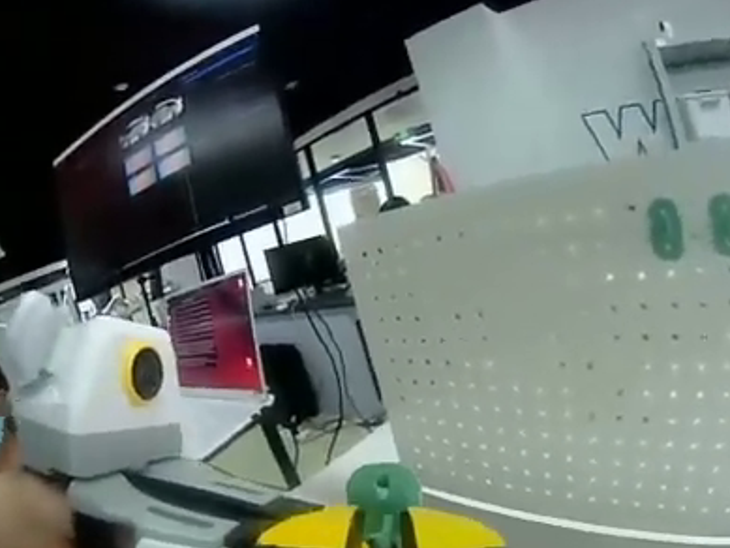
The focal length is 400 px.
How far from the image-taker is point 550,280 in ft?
1.010

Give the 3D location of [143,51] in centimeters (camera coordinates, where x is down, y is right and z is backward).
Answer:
(-149.9, -142.9, -199.8)

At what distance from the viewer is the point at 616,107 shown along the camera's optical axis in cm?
209.0

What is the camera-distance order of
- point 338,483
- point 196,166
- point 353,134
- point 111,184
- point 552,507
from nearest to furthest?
point 552,507
point 338,483
point 196,166
point 111,184
point 353,134

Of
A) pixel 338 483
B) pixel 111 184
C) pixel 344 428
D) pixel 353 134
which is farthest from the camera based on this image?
pixel 353 134

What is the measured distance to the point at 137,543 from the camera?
91 mm

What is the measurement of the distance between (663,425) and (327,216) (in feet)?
15.994

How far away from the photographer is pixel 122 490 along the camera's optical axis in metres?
0.114

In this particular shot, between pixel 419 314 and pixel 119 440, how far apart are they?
1.085 feet

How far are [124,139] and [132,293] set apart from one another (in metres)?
4.238

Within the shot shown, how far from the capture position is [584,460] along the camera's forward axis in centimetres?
31.2

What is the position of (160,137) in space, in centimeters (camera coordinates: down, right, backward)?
(-26.4, -37.9, -64.2)

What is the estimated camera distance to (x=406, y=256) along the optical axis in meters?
0.409

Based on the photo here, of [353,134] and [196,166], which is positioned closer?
[196,166]

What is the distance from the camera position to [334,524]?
8.3 cm

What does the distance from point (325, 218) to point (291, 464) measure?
432.8 cm

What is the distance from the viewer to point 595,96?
2.167 m

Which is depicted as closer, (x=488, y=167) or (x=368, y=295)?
(x=368, y=295)

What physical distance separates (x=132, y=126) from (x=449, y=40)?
2.632 metres

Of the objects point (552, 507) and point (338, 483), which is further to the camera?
point (338, 483)

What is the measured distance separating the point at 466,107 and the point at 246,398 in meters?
2.592

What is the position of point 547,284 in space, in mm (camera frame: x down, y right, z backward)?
(6, 153, -311)

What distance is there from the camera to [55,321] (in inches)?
5.09
